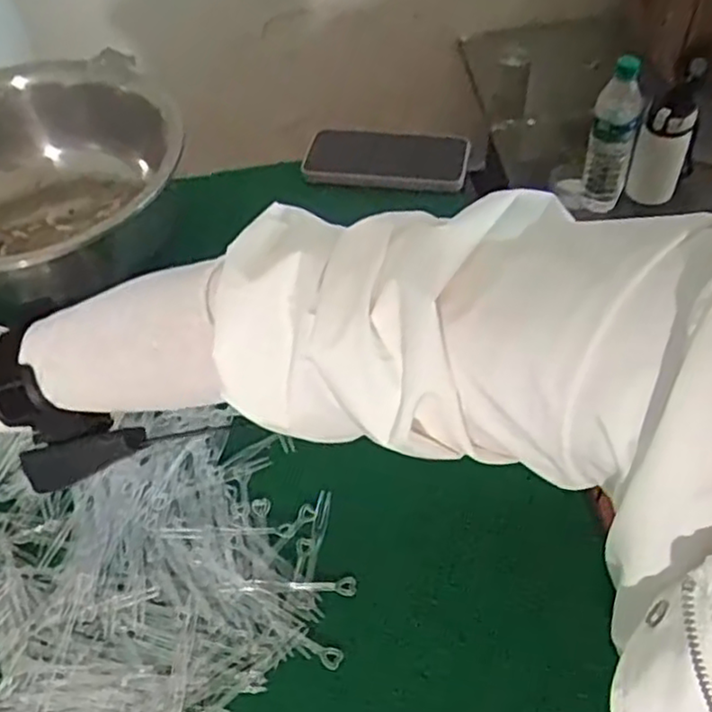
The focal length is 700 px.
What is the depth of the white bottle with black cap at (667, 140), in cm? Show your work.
Endpoints: (692, 58), (648, 206)
Real span ≈ 23.7 cm
Apparent span = sqrt((692 - 648)^2 + (206 - 58)^2) = 154 px
Depth = focal length * real span / apparent span = 700 * 23.7 / 154 = 107.7 cm
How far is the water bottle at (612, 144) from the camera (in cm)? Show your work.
Endpoints: (629, 54), (597, 214)
Real span ≈ 25.0 cm
Apparent span = sqrt((629 - 597)^2 + (214 - 54)^2) = 163 px
Depth = focal length * real span / apparent span = 700 * 25.0 / 163 = 107.4 cm
